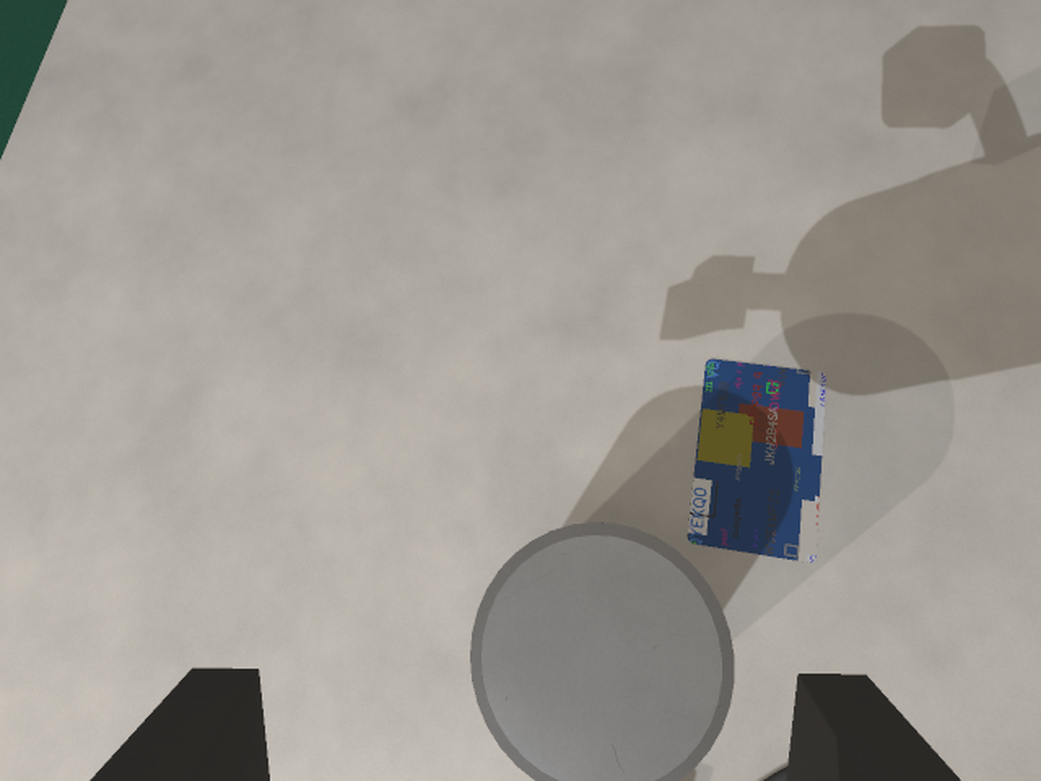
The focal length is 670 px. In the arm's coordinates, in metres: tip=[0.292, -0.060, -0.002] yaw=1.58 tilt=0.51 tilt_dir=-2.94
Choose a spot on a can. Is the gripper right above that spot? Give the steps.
Can: at (602, 658)
Spot straight below the gripper: (563, 655)
Offset right in the image ≈ 0.011 m
Offset up in the image ≈ -0.001 m
Image right, in the arm's axes = (cos(yaw), sin(yaw)) = (cos(1.58), sin(1.58)) = (-0.009, 1.000)
Image up, in the arm's axes = (-sin(yaw), cos(yaw)) = (-1.000, -0.009)
Move = offset right · image right + offset up · image up = 0.011 · (-0.009, 1.000) + (-0.001) · (-1.000, -0.009) = (0.001, 0.011) m
Target = tip + move = (0.292, -0.060) + (0.001, 0.011) = (0.293, -0.049) m
Length of the move = √(0.001² + 0.011²) = 0.011 m
Lined up (within 0.02 m)? 0.011 < 0.02, so yes
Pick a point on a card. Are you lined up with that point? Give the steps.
Card: at (758, 461)
Spot straight below the gripper: (563, 655)
Offset right in the image ≈ 0.083 m
Offset up in the image ≈ 0.070 m
Image right, in the arm's axes = (cos(yaw), sin(yaw)) = (cos(1.58), sin(1.58)) = (-0.009, 1.000)
Image up, in the arm's axes = (-sin(yaw), cos(yaw)) = (-1.000, -0.009)
Move = offset right · image right + offset up · image up = 0.083 · (-0.009, 1.000) + 0.070 · (-1.000, -0.009) = (-0.071, 0.082) m
Target = tip + move = (0.292, -0.060) + (-0.071, 0.082) = (0.221, 0.022) m
Length of the move = √((-0.071)² + 0.082²) = 0.108 m
Lined up (within 0.02 m)? 0.108 ≥ 0.02, so no
